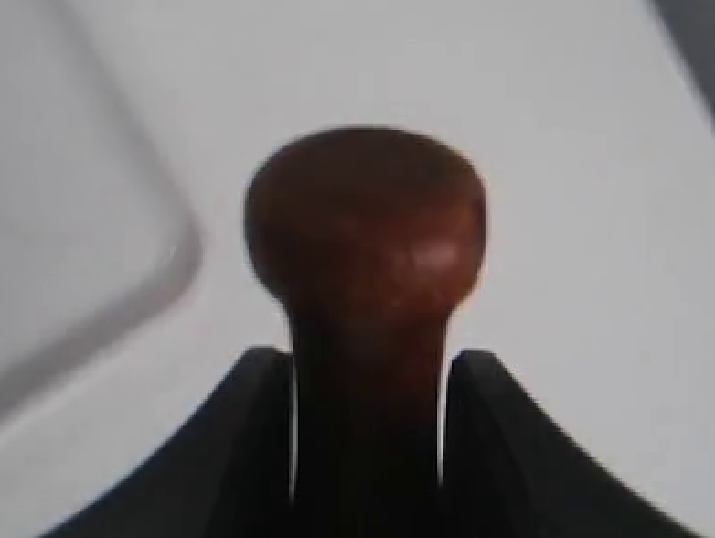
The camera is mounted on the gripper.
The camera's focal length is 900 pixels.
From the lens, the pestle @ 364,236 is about 96 mm away.
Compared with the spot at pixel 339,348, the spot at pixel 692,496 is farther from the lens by 304 mm.
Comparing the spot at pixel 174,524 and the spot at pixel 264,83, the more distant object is the spot at pixel 264,83.
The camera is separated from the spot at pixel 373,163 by 102 mm.
